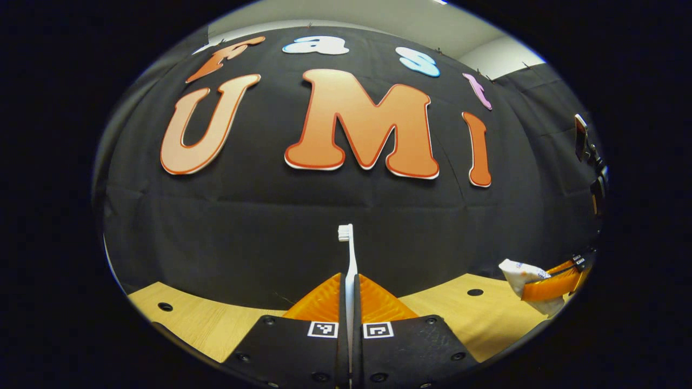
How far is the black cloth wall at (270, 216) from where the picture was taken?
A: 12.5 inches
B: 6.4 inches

A: 12.5 inches

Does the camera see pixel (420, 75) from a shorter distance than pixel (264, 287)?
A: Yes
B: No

B: No

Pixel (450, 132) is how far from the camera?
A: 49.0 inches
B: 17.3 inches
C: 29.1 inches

B: 17.3 inches

